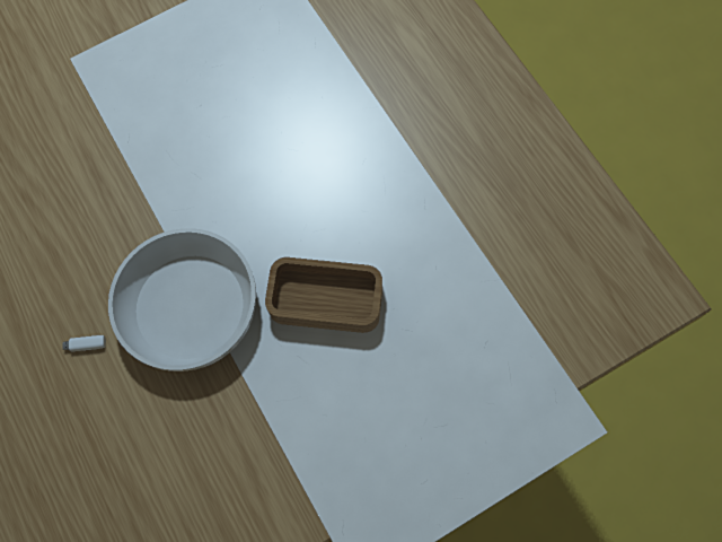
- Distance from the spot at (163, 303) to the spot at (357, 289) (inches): 7 in
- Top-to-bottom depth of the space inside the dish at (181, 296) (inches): 1 in
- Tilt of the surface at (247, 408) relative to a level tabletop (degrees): 0 degrees
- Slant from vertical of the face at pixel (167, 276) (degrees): 90 degrees
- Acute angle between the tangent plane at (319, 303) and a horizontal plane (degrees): 0 degrees
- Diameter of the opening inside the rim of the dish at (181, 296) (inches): 5 in
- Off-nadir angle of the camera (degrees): 20 degrees
